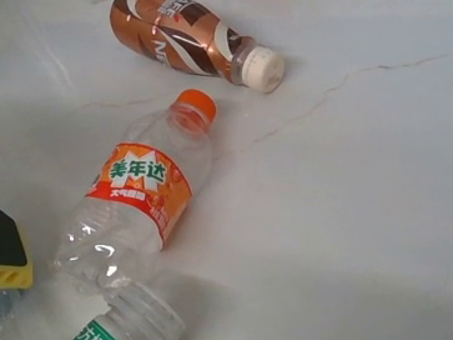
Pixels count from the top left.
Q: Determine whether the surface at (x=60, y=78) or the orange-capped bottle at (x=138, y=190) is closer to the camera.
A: The orange-capped bottle at (x=138, y=190).
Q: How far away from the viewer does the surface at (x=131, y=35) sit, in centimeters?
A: 42.3 cm.
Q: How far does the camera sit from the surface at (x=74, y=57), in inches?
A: 20.3 in.
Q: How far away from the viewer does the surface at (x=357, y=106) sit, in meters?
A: 0.347 m.
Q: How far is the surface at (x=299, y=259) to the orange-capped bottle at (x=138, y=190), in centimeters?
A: 10.0 cm.
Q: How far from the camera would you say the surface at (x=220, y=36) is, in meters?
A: 0.384 m.
